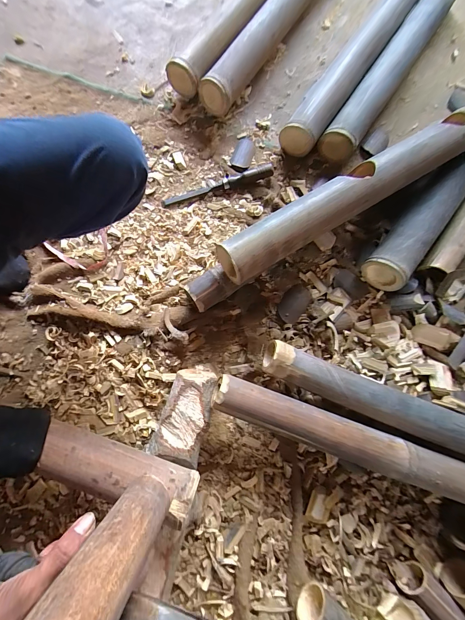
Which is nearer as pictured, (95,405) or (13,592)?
(13,592)

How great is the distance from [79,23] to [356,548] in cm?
120.8

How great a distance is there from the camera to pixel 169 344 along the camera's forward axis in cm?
50.1

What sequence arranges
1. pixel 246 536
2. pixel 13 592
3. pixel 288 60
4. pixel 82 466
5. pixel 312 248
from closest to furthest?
pixel 13 592 < pixel 82 466 < pixel 246 536 < pixel 312 248 < pixel 288 60

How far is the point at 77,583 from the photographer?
0.205 m

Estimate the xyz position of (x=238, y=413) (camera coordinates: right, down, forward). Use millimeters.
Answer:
(5, 151, 425)

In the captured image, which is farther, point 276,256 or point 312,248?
point 312,248

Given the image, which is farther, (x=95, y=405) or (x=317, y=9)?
(x=317, y=9)

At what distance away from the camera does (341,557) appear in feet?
1.573

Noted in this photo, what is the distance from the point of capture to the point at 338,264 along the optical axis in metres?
0.583

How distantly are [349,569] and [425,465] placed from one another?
0.681ft

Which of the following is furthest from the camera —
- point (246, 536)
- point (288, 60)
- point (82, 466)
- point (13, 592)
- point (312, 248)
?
point (288, 60)

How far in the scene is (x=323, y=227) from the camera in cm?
47.9

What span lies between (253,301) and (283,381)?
0.515 ft

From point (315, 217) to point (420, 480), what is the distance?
0.418 metres

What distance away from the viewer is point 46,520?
1.451 feet

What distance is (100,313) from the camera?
50.0 centimetres

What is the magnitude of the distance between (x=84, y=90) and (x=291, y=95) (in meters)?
0.471

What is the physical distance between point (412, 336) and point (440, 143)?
0.339 meters

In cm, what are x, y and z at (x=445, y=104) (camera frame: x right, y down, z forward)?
(48.4, -47.7, 68.6)

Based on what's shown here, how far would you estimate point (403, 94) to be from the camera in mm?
673

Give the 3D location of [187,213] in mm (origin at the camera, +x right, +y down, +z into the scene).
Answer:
(-96, -201, 565)

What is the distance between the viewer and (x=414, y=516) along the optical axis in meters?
0.506
